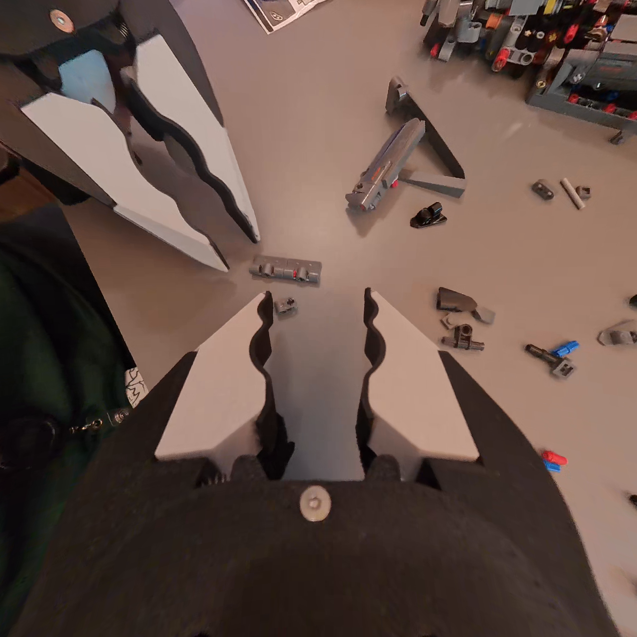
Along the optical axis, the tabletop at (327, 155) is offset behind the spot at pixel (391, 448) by 13.6 cm.
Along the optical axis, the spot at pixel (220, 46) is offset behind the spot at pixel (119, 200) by 10.8 cm.
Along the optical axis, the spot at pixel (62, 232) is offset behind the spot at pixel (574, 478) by 13.4 cm.
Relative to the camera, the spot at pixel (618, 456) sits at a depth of 14.9 cm.
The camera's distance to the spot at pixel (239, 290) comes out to 18.7 cm.
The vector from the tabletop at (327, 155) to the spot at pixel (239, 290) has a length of 12.4 cm.
